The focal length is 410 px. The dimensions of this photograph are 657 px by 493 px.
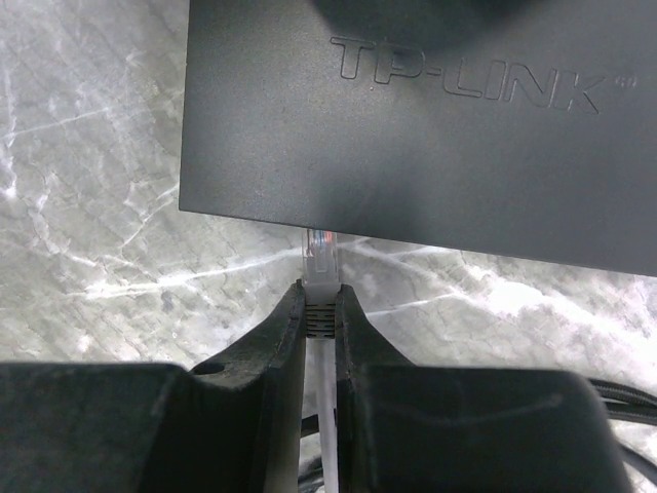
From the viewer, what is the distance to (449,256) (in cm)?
15.0

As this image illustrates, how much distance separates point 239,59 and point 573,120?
0.09 metres

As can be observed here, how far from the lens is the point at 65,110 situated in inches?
5.61

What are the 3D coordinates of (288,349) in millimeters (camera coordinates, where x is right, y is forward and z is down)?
(-10, 86, 22)

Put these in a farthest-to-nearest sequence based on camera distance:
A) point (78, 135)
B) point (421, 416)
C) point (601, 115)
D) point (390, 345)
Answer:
point (78, 135), point (601, 115), point (390, 345), point (421, 416)

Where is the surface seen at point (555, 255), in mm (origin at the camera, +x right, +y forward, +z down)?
(66, 121, 3)

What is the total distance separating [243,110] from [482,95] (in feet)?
0.22

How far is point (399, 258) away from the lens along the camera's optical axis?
0.15 meters

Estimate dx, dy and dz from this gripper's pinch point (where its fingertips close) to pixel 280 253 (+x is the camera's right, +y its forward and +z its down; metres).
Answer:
(-0.015, 0.003, -0.015)

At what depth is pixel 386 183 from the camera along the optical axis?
118 mm

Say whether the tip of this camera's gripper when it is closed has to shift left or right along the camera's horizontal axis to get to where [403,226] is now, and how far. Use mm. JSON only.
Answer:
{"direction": "right", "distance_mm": 26}

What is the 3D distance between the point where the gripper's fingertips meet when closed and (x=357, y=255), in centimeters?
2.0

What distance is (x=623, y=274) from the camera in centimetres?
14.9

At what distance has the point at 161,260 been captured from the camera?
0.15 m

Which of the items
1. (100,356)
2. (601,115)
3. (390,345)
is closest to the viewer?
(390,345)

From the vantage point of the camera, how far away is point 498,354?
0.16 m

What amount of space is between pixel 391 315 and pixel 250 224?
6.4cm

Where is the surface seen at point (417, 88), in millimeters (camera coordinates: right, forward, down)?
(22, 111, -43)

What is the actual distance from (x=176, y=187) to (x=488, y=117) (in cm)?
10.8

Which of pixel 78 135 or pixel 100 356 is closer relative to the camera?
pixel 78 135

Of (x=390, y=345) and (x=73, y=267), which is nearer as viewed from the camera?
(x=390, y=345)

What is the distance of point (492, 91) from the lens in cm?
11.0

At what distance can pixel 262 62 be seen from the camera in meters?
0.11

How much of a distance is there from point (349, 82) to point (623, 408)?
16.4 cm

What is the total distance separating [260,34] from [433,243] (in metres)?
0.08

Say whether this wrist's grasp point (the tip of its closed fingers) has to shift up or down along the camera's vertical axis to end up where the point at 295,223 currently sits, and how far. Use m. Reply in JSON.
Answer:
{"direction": "up", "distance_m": 0.025}

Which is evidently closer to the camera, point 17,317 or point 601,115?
point 601,115
